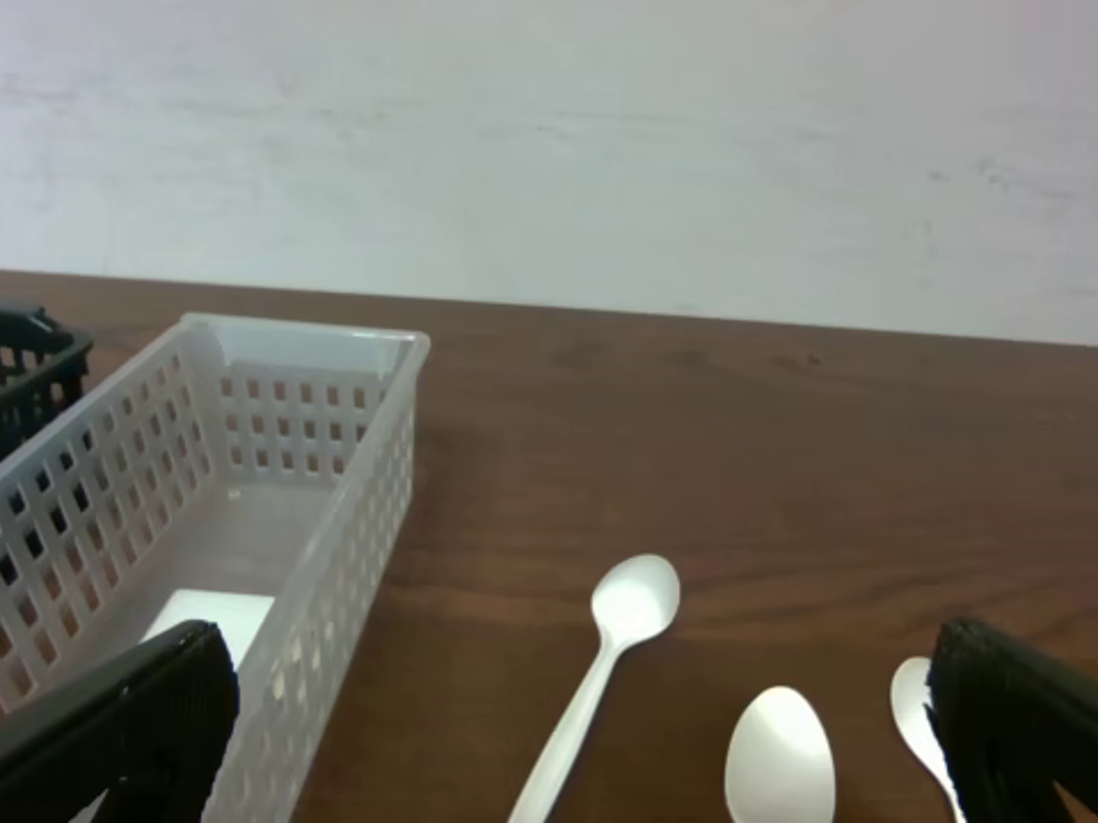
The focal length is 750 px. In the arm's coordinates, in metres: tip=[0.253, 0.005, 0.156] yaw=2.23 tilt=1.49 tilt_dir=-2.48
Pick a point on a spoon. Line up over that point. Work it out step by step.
Spoon: at (781, 757)
Going straight down, the gripper lands: below the picture
Error right in the picture ~ 0.083 m
Error up in the picture ~ 0.107 m
Picture right, in the arm's axes = (cos(yaw), sin(yaw)) = (cos(2.23), sin(2.23)) = (-0.612, 0.790)
Picture up, in the arm's axes = (-sin(yaw), cos(yaw)) = (-0.790, -0.612)
Move = error right * picture right + error up * picture up = 0.083 * (-0.612, 0.790) + 0.107 * (-0.790, -0.612) = (-0.135, 0.000) m
Target = tip + move = (0.253, 0.005) + (-0.135, 0.000) = (0.118, 0.005) m
Distance to move = sqrt((-0.135)**2 + 0.000**2) = 0.135 m
Lined up before the move (within 0.02 m)? 0.135 >= 0.02, so no
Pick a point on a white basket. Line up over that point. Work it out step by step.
White basket: at (216, 481)
Going straight down, the gripper lands: below the picture
Error right in the picture ~ -0.179 m
Error up in the picture ~ 0.250 m
Picture right, in the arm's axes = (cos(yaw), sin(yaw)) = (cos(2.23), sin(2.23)) = (-0.612, 0.790)
Picture up, in the arm's axes = (-sin(yaw), cos(yaw)) = (-0.790, -0.612)
Move = error right * picture right + error up * picture up = -0.179 * (-0.612, 0.790) + 0.250 * (-0.790, -0.612) = (-0.088, -0.294) m
Target = tip + move = (0.253, 0.005) + (-0.088, -0.294) = (0.165, -0.289) m
Distance to move = sqrt((-0.088)**2 + (-0.294)**2) = 0.307 m
Lined up before the move (within 0.02 m)? 0.307 >= 0.02, so no
